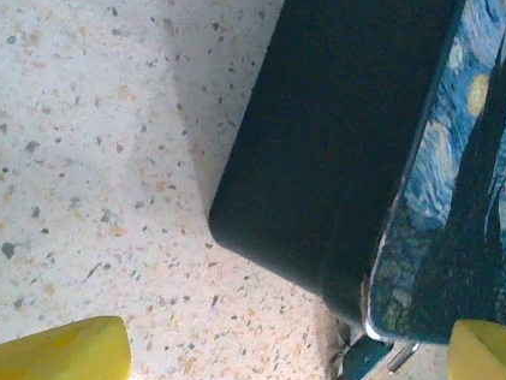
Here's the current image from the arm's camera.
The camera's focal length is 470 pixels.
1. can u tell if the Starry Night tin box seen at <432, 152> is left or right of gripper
right
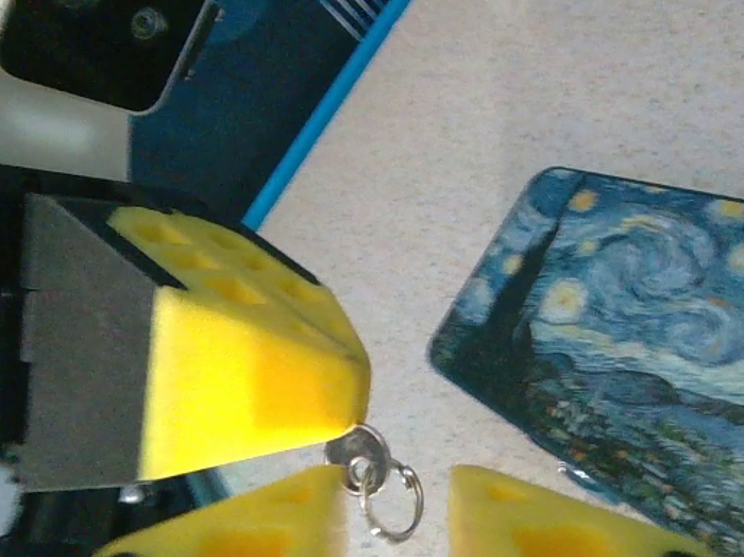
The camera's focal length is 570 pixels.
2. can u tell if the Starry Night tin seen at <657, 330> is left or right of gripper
right
